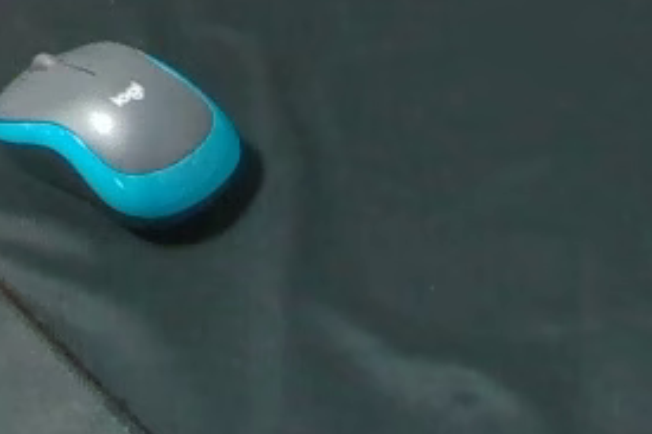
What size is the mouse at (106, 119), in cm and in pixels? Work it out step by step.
Actual span ≈ 8.0 cm
Opposite edges: (29, 68), (219, 193)
Apparent span = √((219 - 29)² + (193 - 68)²) = 227 px
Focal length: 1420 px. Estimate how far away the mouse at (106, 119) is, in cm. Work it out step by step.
Distance = focal length × actual span / apparent span = 1420 × 8.0 / 227 = 50.0 cm
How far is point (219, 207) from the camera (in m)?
0.495
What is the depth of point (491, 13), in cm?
56.2
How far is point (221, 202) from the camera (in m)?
0.497
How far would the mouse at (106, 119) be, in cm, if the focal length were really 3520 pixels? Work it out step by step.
Distance = focal length × actual span / apparent span = 3520 × 8.0 / 227 = 124.1 cm
